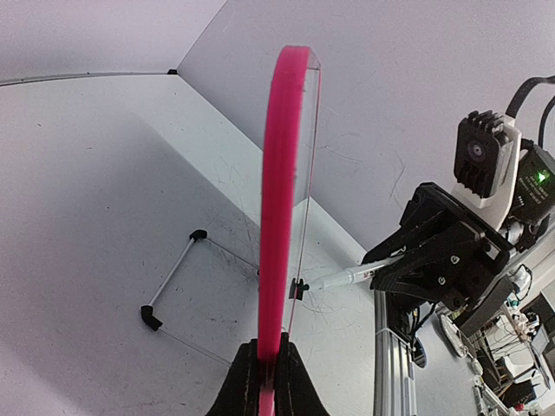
versus the white marker located at (x=353, y=275), is the pink strip located at (x=288, y=82) farther or closer in camera depth? closer
Which way do you shift the gripper sideways to narrow the gap between it and the white marker located at (x=353, y=275)? right
Ignoring left and right, is the pink strip located at (x=288, y=82) up or down from the white marker located at (x=353, y=275) in the picture? up
